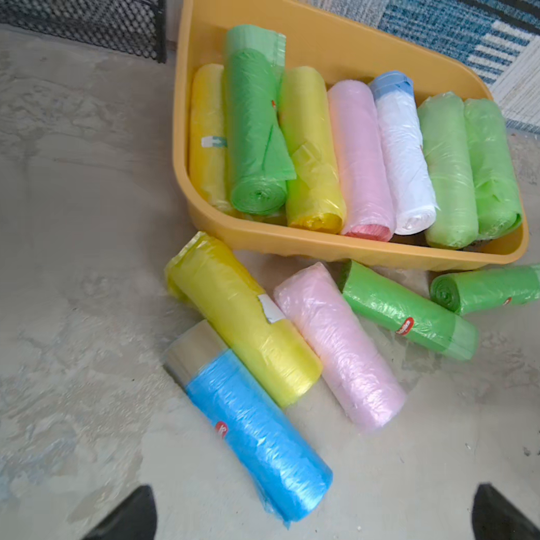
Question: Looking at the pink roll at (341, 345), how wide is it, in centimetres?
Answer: ~4.2 centimetres.

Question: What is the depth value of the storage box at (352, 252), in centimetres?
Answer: ~28.9 centimetres.

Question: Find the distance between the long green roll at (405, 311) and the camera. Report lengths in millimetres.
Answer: ~314 millimetres.

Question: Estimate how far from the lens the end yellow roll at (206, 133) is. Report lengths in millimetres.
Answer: ~285 millimetres.

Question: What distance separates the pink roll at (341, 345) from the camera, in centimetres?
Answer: ~27.6 centimetres.

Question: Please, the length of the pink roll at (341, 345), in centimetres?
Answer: ~13.3 centimetres.

